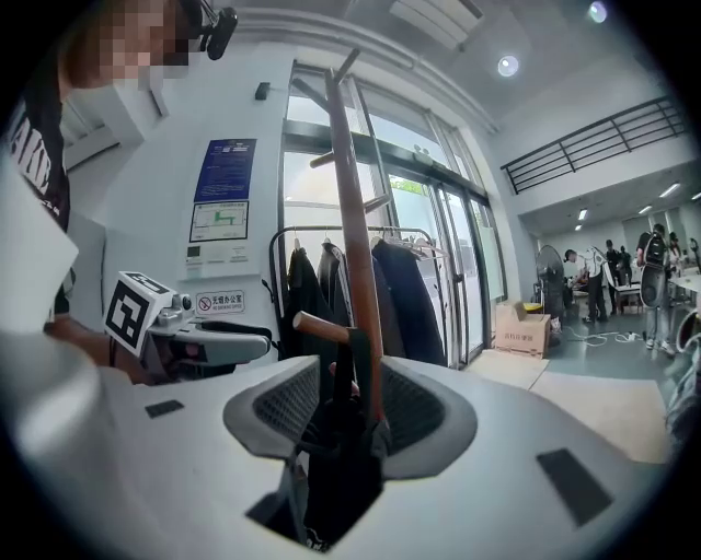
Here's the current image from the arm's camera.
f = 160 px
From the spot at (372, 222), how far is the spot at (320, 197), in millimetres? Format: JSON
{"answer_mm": 508}

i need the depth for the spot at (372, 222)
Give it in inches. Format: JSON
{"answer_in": 56.6}

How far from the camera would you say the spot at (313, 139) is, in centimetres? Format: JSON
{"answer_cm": 120.0}

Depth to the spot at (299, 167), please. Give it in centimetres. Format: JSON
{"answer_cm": 123.2}

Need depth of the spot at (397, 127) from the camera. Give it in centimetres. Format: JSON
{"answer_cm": 192.8}

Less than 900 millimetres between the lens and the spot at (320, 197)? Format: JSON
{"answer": false}

